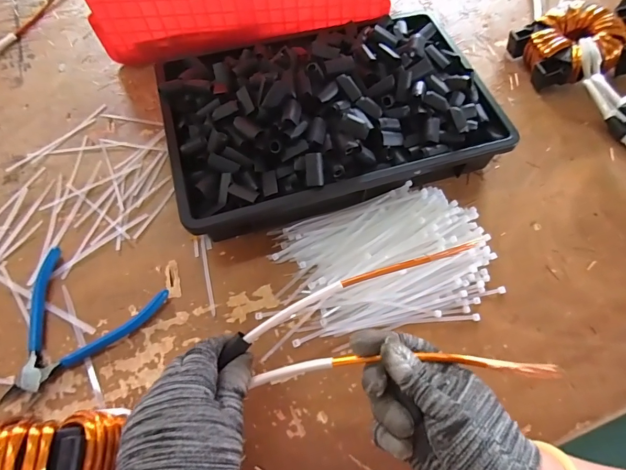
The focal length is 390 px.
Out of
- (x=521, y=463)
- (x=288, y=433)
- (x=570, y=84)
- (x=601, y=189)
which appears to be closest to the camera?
(x=521, y=463)

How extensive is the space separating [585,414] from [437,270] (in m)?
0.185

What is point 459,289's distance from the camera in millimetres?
395

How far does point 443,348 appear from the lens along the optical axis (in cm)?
37.6

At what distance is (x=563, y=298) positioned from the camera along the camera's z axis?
394mm

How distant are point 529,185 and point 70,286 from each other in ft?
1.728

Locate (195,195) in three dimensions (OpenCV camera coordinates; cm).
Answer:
(-11.5, -4.0, 39.2)

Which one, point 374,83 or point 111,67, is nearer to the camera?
point 374,83

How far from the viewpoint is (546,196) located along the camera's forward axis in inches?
17.73

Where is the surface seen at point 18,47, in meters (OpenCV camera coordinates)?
(-0.417, -0.268, 0.571)

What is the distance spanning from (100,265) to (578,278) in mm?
511

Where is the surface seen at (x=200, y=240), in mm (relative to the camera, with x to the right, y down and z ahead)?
(-122, 5, 433)

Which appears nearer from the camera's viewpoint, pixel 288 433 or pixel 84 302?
pixel 288 433

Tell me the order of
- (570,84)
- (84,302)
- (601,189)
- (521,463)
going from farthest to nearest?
(570,84) → (601,189) → (84,302) → (521,463)

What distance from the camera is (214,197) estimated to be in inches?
15.60

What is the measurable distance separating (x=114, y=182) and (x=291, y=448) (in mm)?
346

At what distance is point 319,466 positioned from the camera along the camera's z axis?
1.116 ft

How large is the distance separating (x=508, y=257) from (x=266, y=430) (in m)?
0.302

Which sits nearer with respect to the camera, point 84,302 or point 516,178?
point 84,302

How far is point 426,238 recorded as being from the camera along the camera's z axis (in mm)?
401

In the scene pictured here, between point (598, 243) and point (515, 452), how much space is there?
304mm

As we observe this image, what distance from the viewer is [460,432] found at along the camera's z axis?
0.233m

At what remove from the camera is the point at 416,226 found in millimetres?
405
